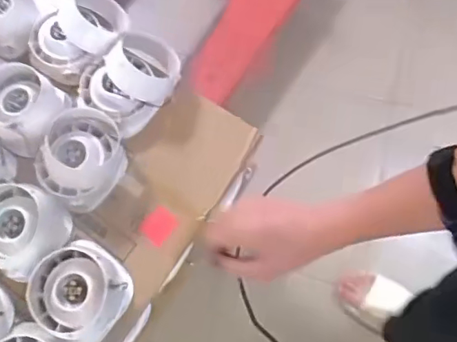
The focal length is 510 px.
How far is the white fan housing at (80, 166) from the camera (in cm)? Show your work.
Opposite edges: (110, 117), (47, 191)
Actual size: about 16.1 cm
Apparent size = sqrt((110 - 47)^2 + (191 - 117)^2) = 97 px
Distance = focal length * actual size / apparent size = 510 * 16.1 / 97 = 84.6 cm
